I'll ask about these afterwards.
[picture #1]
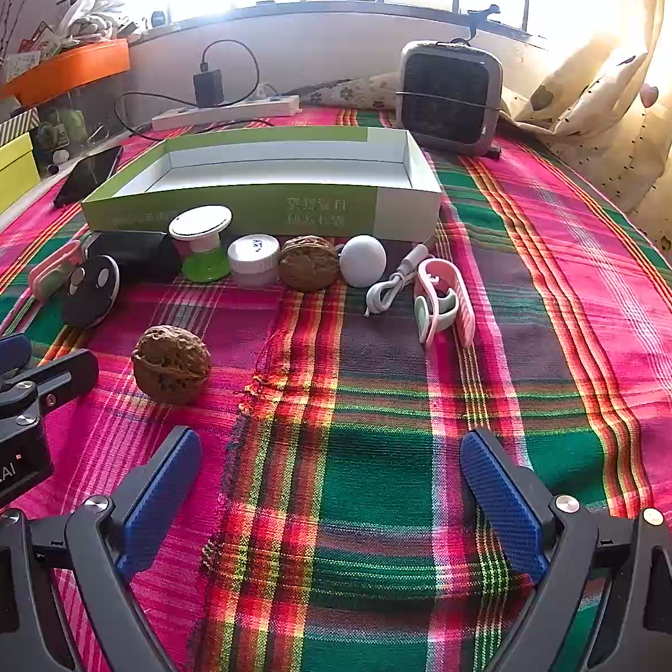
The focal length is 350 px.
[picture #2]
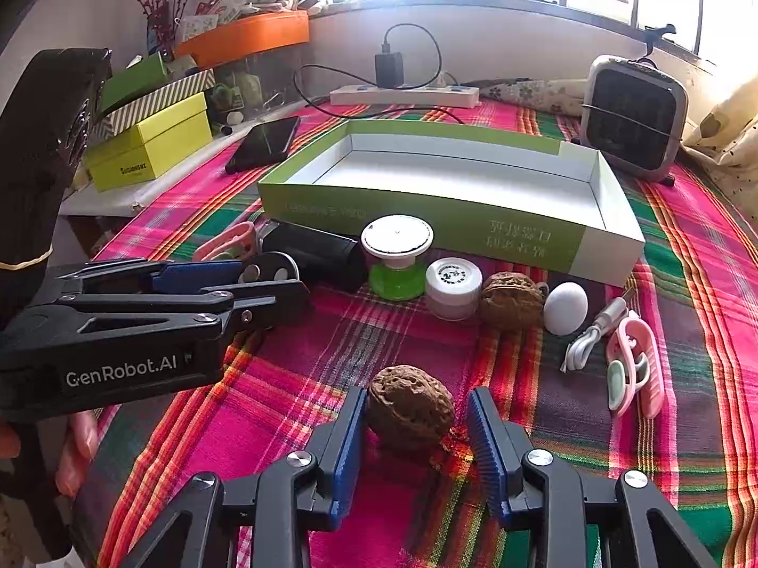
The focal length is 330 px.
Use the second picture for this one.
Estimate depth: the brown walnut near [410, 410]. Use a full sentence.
From where the picture was taken, the brown walnut near [410, 410] is about 0.105 meters away.

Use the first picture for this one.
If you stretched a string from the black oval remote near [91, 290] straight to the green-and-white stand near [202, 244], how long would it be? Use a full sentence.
The direct distance between the black oval remote near [91, 290] and the green-and-white stand near [202, 244] works out to 0.066 meters.

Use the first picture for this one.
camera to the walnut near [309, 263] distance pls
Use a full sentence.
From where the picture was taken, the walnut near [309, 263] is about 0.159 meters away.

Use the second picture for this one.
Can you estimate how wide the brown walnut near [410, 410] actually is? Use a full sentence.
The span of the brown walnut near [410, 410] from edge to edge is 0.029 meters.

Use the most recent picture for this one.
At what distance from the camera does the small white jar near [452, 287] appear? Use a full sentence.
The estimated depth of the small white jar near [452, 287] from the camera is 0.145 meters.

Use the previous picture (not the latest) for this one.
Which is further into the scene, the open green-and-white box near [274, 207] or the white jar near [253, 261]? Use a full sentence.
Between the white jar near [253, 261] and the open green-and-white box near [274, 207], the one that lies farther from the camera is the open green-and-white box.

